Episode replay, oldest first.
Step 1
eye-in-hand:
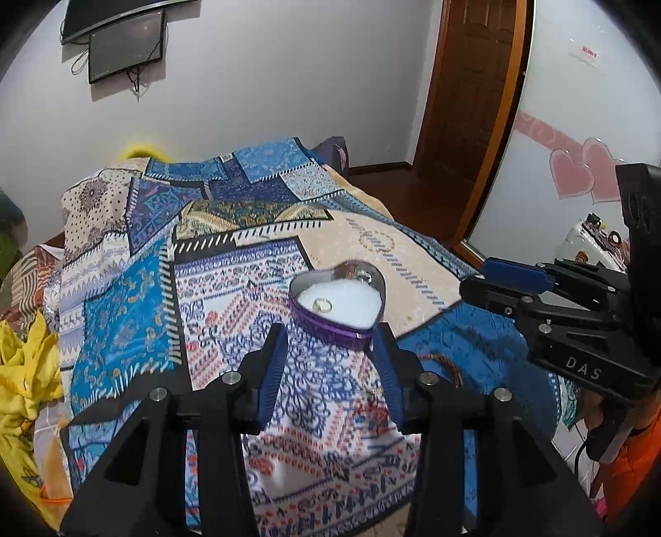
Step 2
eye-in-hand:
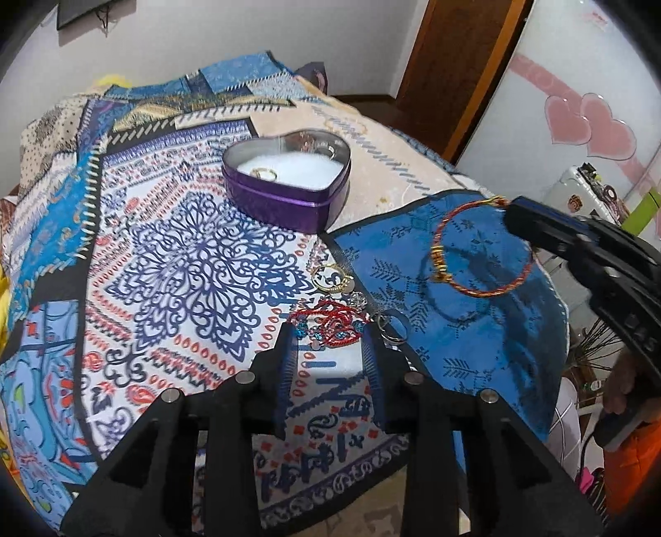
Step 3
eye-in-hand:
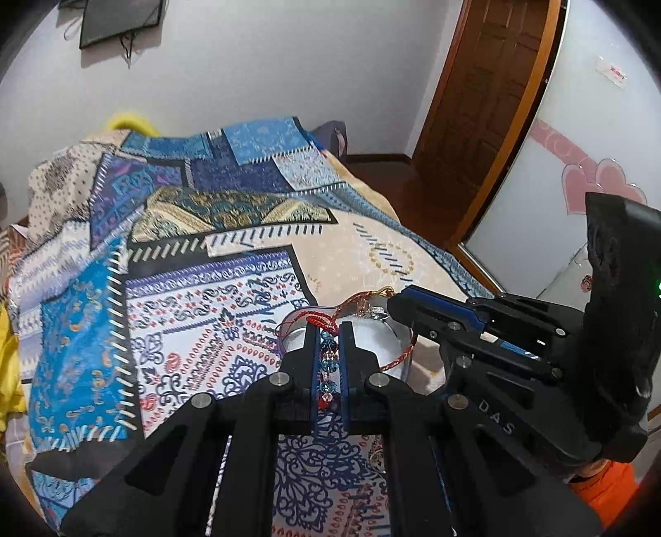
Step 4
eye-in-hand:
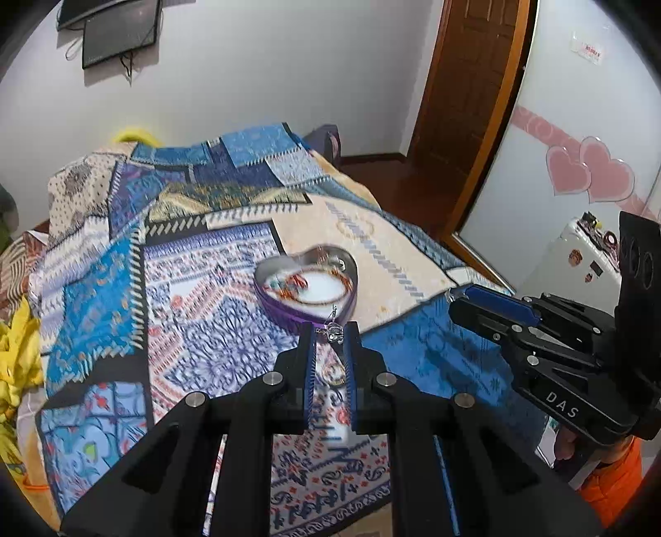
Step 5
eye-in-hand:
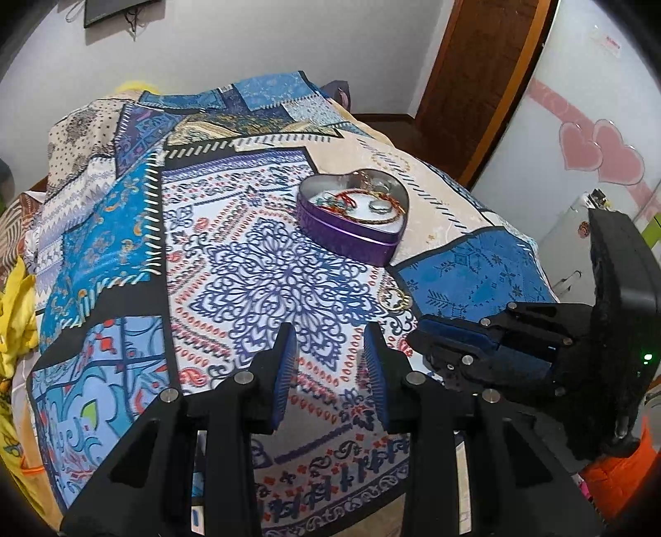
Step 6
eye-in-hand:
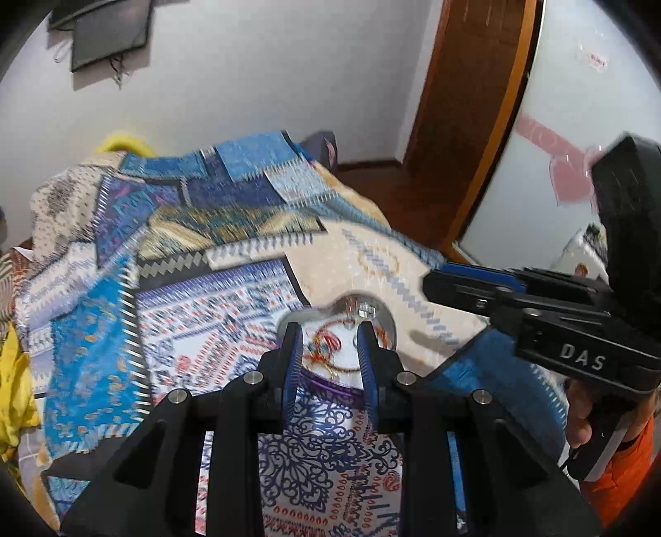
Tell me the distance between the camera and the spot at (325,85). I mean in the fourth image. 51.1 in
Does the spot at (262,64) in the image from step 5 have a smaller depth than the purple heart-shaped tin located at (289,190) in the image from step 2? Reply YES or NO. NO
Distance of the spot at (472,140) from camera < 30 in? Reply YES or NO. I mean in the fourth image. NO
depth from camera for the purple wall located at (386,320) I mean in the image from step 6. 8.5 in
